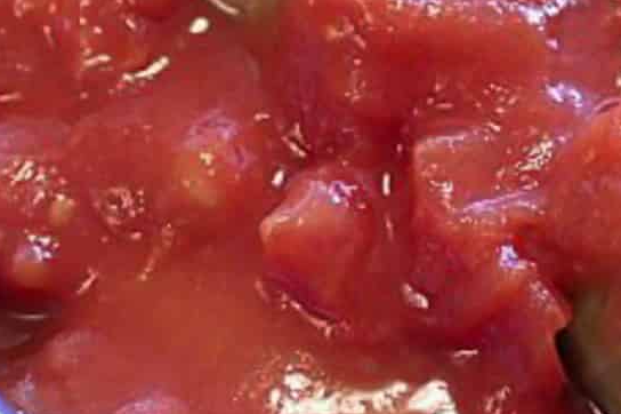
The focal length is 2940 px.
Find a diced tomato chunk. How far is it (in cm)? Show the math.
Location: (400, 45)
Opposite edges: (290, 50), (545, 37)
Span in the image = √((545 - 290)² + (50 - 37)²) = 255 px
Actual span ≈ 3.2 cm
Depth = focal length × actual span / span in the image = 2940 × 3.2 / 255 = 36.9 cm
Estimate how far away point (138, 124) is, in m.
0.375
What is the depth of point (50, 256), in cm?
36.6
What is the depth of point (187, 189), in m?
0.368
